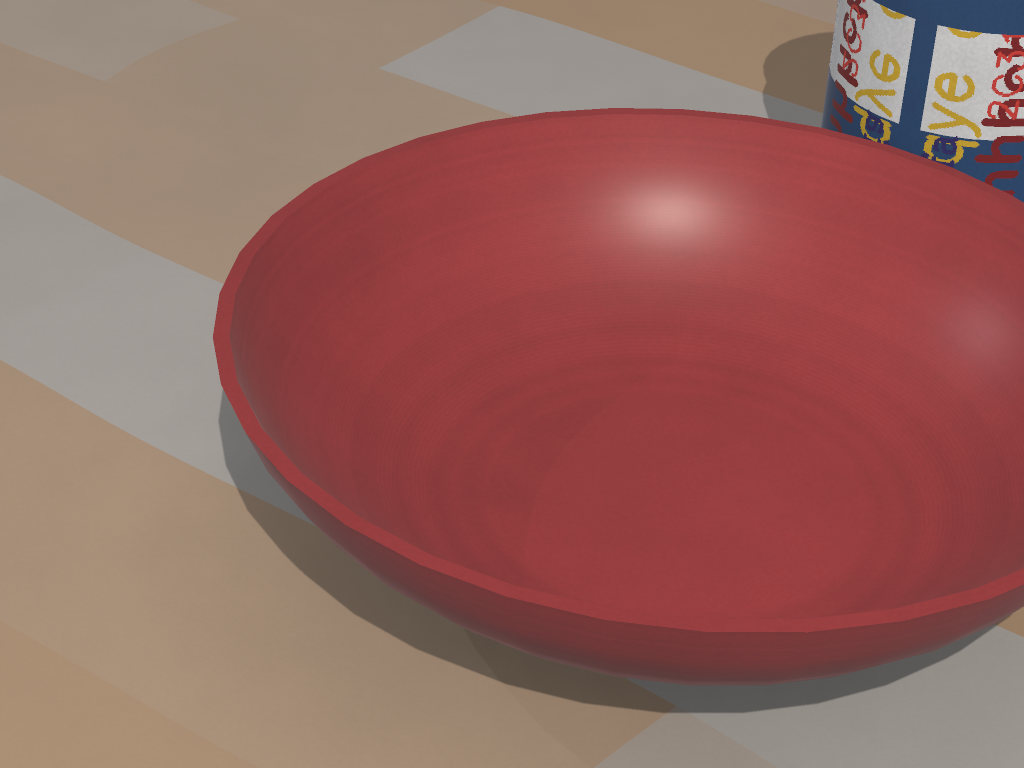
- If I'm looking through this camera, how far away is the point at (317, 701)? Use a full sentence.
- Along the camera's viewing axis, the point at (317, 701) is 35.7 cm out.
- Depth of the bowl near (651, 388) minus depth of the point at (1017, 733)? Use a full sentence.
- Measured from the camera, the bowl near (651, 388) sits behind the point at (1017, 733) by 7.8 cm.
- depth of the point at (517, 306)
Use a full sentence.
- The point at (517, 306) is at a depth of 44.3 cm.
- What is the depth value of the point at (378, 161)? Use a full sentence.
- From where the picture was taken, the point at (378, 161) is about 43.0 cm away.
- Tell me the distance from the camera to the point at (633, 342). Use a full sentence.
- Along the camera's viewing axis, the point at (633, 342) is 44.5 cm out.
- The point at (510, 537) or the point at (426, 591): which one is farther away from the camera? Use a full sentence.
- Of the pair the point at (510, 537) and the point at (426, 591), the one farther out is the point at (510, 537).
